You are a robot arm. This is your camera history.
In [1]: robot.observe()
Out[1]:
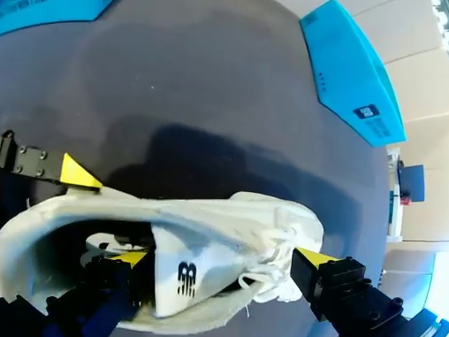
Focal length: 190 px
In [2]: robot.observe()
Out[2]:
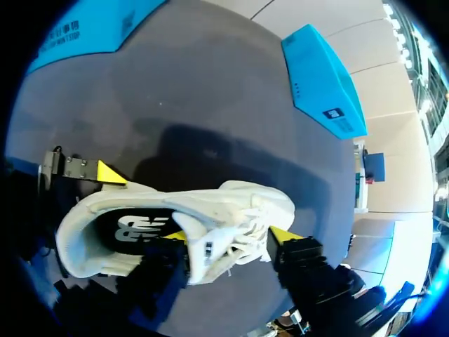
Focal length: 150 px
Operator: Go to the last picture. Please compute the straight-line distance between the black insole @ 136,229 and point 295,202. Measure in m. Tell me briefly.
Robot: About 0.302m apart.
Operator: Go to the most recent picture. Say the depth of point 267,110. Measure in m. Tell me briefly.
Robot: Approximately 0.274m.
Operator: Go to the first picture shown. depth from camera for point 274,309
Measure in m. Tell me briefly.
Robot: It's about 0.214m away.
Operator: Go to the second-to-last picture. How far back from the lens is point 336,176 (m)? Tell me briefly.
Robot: I'd estimate 0.323m.
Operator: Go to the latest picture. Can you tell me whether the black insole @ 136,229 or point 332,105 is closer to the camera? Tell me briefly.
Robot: That would be the black insole @ 136,229.
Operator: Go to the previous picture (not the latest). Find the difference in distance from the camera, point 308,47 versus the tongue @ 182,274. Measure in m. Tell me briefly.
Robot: Looks like 0.268m.
